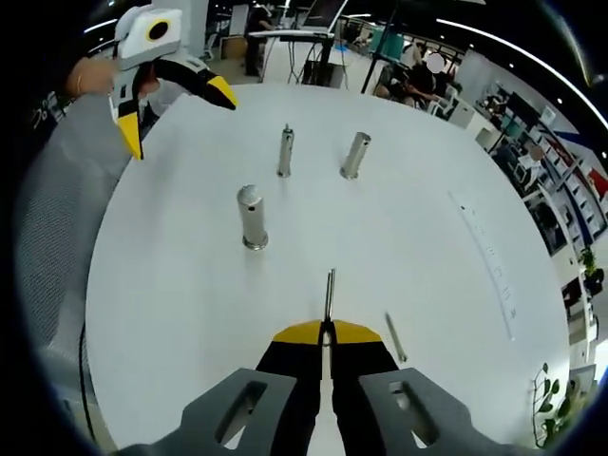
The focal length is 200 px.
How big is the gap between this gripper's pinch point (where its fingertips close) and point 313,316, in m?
0.042

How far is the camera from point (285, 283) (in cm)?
17.6

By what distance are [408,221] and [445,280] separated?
9.3cm

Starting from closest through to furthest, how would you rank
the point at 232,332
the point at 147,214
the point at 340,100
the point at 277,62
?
the point at 232,332 → the point at 147,214 → the point at 340,100 → the point at 277,62

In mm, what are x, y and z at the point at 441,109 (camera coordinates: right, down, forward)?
(2147, -2103, 2499)

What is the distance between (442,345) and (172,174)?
0.397 meters

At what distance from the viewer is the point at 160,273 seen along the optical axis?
150mm

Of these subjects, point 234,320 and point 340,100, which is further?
point 340,100

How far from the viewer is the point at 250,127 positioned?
298mm

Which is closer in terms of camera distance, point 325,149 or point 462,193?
point 325,149

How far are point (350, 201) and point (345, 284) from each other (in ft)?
0.349

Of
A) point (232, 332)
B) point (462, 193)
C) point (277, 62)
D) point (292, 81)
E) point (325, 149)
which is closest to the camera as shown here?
point (232, 332)

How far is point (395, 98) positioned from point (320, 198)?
224.2 cm

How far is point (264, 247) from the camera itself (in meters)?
0.191

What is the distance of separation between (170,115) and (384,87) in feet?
6.942

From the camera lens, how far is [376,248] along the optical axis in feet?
0.708

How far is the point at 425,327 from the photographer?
0.573 ft

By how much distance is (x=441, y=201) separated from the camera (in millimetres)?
294

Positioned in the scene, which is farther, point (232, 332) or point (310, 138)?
point (310, 138)

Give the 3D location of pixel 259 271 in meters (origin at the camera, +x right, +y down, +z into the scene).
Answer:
(-0.052, 0.036, 0.177)

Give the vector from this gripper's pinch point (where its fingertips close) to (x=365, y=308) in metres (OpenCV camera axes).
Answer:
(0.042, 0.011, 0.052)

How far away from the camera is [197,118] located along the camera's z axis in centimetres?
29.9

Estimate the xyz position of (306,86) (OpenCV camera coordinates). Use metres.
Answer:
(-0.029, -0.415, 0.469)

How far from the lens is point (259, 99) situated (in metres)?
0.373

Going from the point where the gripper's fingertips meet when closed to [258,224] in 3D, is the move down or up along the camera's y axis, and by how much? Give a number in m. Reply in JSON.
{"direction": "up", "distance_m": 0.068}

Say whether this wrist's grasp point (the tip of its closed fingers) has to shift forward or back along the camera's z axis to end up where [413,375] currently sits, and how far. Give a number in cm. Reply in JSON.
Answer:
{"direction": "back", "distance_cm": 7.6}

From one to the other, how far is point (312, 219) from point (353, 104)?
1.319 ft
